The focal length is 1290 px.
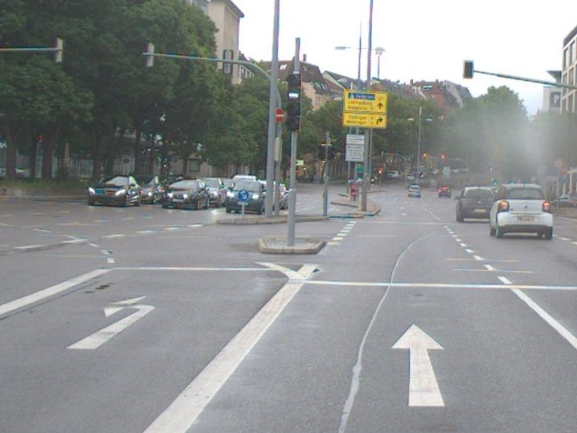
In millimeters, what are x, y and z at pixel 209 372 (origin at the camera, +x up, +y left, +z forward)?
(-1200, 628, 10615)

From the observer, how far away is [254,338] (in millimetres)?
12702

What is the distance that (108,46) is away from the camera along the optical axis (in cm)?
7233

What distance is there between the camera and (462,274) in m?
21.4

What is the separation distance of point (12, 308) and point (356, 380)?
6.32 m

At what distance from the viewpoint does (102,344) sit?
40.4 feet

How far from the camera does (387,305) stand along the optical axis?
636 inches

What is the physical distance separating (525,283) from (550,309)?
4.00m

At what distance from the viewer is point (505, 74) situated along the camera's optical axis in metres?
54.0

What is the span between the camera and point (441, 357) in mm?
11392

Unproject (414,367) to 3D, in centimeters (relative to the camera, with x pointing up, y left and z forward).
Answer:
(-123, -107, 1099)

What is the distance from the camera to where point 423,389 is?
9827 mm

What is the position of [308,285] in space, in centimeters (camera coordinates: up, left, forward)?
(-96, -31, 1917)

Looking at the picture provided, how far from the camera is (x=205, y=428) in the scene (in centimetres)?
837

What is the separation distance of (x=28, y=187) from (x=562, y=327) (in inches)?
2314

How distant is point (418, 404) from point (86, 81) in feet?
234

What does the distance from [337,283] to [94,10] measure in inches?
2353
